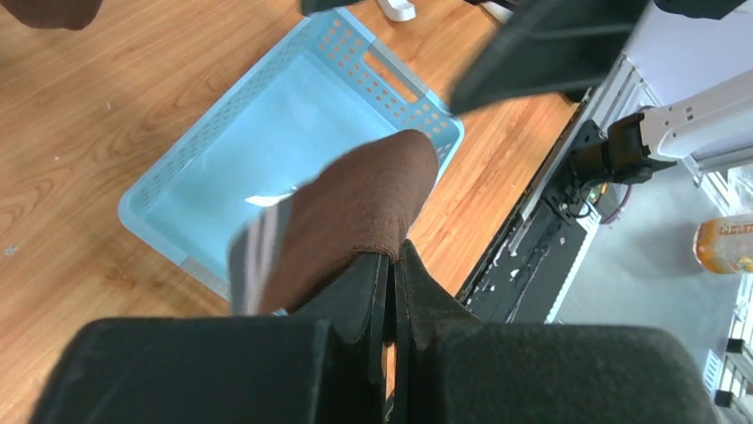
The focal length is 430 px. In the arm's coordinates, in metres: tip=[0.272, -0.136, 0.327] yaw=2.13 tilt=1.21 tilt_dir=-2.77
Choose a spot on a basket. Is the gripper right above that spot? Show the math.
Basket: at (311, 105)
Where the gripper would land: (249, 290)
Gap right in the image ≈ 0.045 m
Gap up in the image ≈ 0.209 m
Image right, in the arm's axes = (cos(yaw), sin(yaw)) = (cos(2.13), sin(2.13)) = (-0.531, 0.848)
Image up, in the arm's axes = (-sin(yaw), cos(yaw)) = (-0.848, -0.531)
Move = gap right * image right + gap up * image up = 0.045 * (-0.531, 0.848) + 0.209 * (-0.848, -0.531) = (-0.201, -0.073) m
Target = tip + move = (0.272, -0.136) + (-0.201, -0.073) = (0.071, -0.209) m
Length of the move = sqrt((-0.201)^2 + (-0.073)^2) = 0.214 m
Lined up (within 0.02 m)? 0.214 >= 0.02, so no
